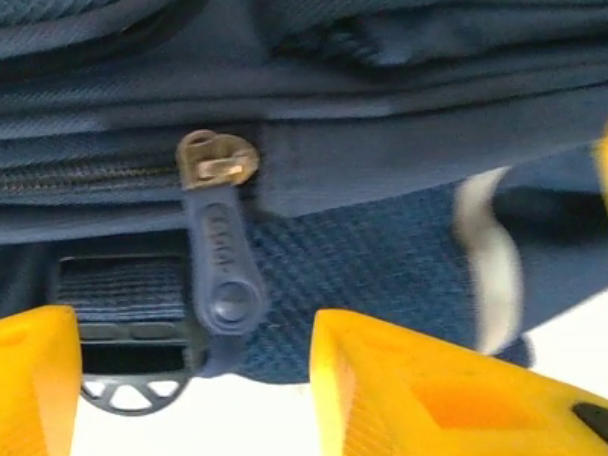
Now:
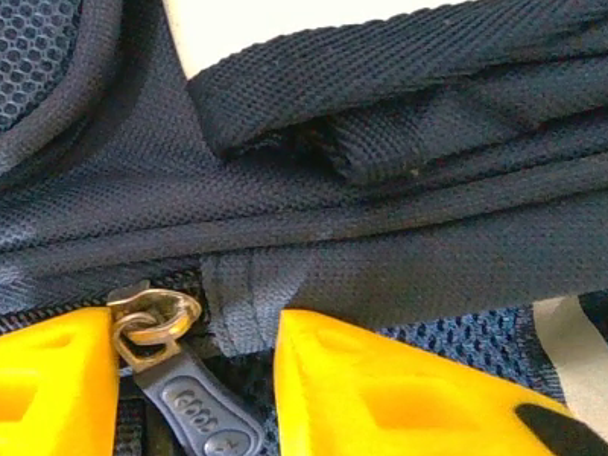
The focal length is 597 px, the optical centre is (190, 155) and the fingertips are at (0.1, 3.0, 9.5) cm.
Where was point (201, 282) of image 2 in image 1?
[256, 143]
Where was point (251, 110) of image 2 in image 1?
[311, 5]
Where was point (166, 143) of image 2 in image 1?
[226, 40]
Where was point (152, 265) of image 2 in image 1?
[218, 126]
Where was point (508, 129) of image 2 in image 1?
[472, 47]
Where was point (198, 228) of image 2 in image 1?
[254, 102]
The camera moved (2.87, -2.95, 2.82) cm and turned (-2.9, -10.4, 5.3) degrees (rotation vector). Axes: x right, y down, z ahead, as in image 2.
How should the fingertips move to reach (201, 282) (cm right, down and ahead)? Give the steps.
Same point in image 1: (256, 143)
Lens distortion: small
Corrected for the turn = (256, 143) rotated by (2.9, 10.4, -5.3) degrees = (366, 100)
Disparity in y = 100 - 282 = -182 px
Pixels from centre = 100 - 155 = -55 px
Depth = (focal length * move down - pixels from centre * move ahead) / disparity = (597 * (-2.95) - (-55) * 2.82) / (-182) = (-1761.15 - (-155.1)) / (-182) = -1606.05 / (-182) = 8.8 cm
Right of the camera = (x - centre x) * depth / focal length = (201 - 190) * 8.8 / 597 = 0.2 cm
Down from the camera = (y - centre y) * depth / focal length = (282 - 155) * 8.8 / 597 = 1.9 cm
Offset = (right, down, depth) - fingertips = (0.2, 1.9, 8.8) - (0.1, 3.0, 9.5) = (0.1, -1.1, -0.7) cm
Between the fingers? maybe
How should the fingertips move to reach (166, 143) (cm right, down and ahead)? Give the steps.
Same point in image 1: (226, 40)
Lens distortion: small
Corrected for the turn = (226, 40) rotated by (2.9, 10.4, -5.3) degrees = (325, -3)
Disparity in x = 325 - 166 = 159 px
Pixels from centre = 325 - 190 = 135 px
Depth = (focal length * move right - pixels from centre * move ahead) / disparity = (597 * 2.87 - 135 * 2.82) / 159 = (1713.39 - 380.7) / 159 = 1332.69 / 159 = 8.4 cm
Right of the camera = (x - centre x) * depth / focal length = (166 - 190) * 8.4 / 597 = -0.3 cm
Down from the camera = (y - centre y) * depth / focal length = (143 - 155) * 8.4 / 597 = -0.2 cm
Offset = (right, down, depth) - fingertips = (-0.3, -0.2, 8.4) - (0.1, 3.0, 9.5) = (-0.4, -3.2, -1.1) cm
Between the fingers? no
